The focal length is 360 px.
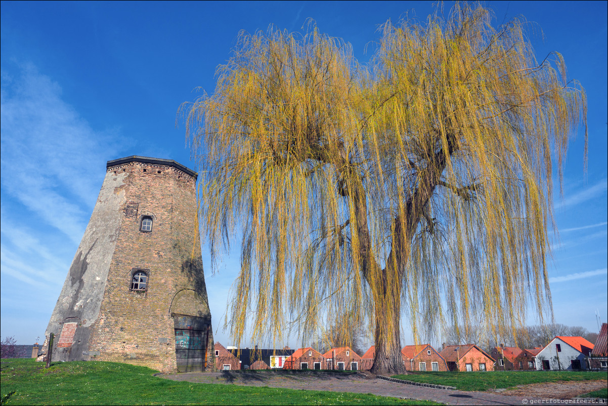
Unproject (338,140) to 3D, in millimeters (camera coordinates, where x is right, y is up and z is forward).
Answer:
(780, 1415, 8148)

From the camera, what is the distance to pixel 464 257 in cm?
700

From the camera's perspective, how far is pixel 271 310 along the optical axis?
7.13m

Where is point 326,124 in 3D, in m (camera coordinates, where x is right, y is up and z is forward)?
(0.50, 1.79, 8.14)

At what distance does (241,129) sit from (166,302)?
10.0 metres

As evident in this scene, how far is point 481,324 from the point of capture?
6.91 metres

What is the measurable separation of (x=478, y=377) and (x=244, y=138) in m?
8.31

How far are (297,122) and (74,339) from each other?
13.0m

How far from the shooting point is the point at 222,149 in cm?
835

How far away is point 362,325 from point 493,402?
2.54 meters

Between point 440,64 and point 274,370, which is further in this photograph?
point 274,370

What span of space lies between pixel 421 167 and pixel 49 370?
44.0ft

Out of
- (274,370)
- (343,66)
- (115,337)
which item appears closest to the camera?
(343,66)

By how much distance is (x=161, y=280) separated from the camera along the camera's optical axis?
15477 millimetres

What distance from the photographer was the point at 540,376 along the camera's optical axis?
30.8ft

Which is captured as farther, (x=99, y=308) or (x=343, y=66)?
(x=99, y=308)

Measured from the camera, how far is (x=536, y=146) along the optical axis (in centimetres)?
755

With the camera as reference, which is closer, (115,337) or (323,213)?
(323,213)

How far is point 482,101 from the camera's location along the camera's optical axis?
7.68m

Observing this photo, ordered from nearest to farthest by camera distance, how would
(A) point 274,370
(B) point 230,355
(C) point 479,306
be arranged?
1. (C) point 479,306
2. (A) point 274,370
3. (B) point 230,355

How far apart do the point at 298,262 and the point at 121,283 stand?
11042 millimetres

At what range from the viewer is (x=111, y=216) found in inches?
647

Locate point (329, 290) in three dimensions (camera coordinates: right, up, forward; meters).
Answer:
(0.51, -1.80, 7.31)
